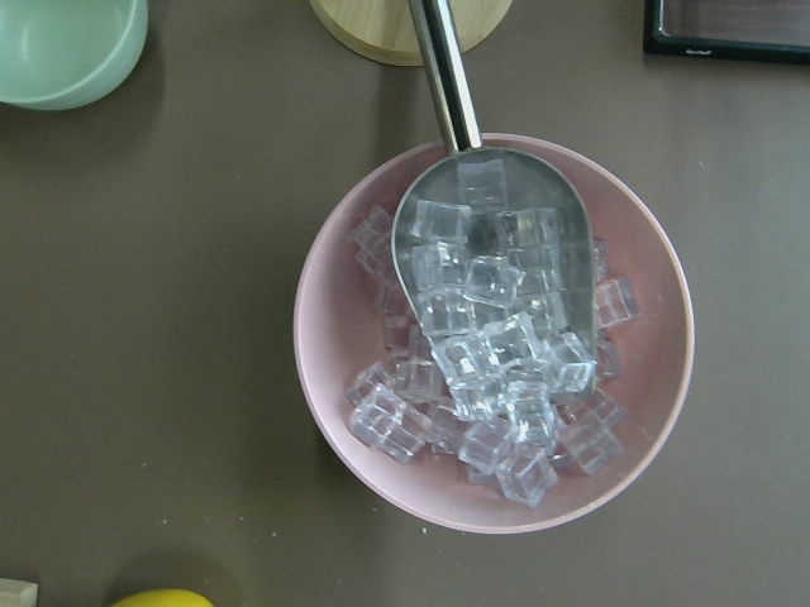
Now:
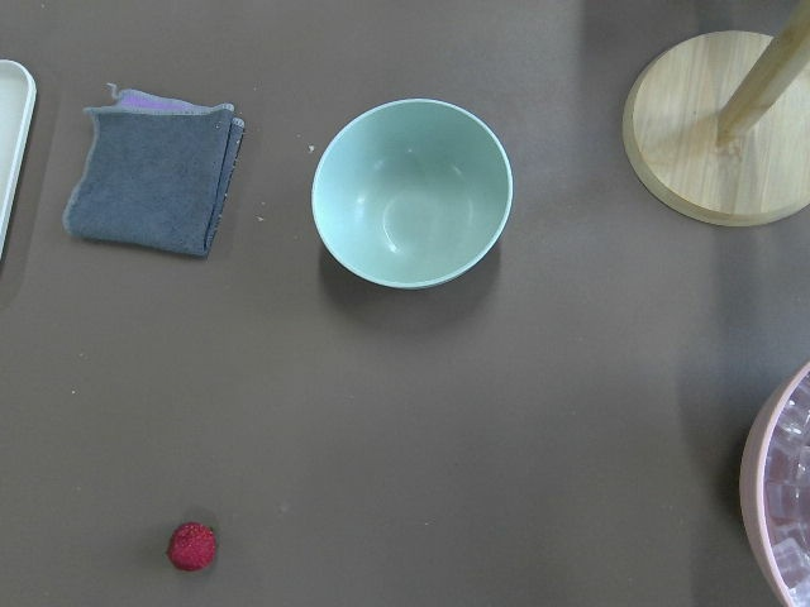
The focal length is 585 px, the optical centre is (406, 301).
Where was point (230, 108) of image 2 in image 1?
out of view
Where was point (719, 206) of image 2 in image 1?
[381, 41]
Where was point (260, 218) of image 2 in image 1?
out of view
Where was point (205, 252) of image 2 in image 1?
out of view
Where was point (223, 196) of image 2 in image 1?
out of view
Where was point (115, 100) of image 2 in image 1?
out of view
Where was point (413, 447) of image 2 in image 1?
[62, 278]
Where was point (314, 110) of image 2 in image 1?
out of view
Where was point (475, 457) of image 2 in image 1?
[122, 289]
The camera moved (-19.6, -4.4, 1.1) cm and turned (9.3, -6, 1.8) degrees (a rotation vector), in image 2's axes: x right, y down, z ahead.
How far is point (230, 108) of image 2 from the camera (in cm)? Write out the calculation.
In image 1: out of view, so can't triangulate
Depth by eye ~ 47.1 cm
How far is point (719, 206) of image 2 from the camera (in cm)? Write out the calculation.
In image 1: (381, 41)
Lens distortion: small
With the camera's turn undone = (381, 41) rotated by (-9.3, 6, -1.8) degrees = (436, 148)
Disparity in x = 436 - 719 = -283 px
Pixels from centre = 436 - 406 = 30 px
Depth = (focal length * move right - pixels from centre * move ahead) / disparity = (585 * (-19.6) - 30 * 1.1) / (-283) = (-11466 - 33) / (-283) = -11499 / (-283) = 40.6 cm
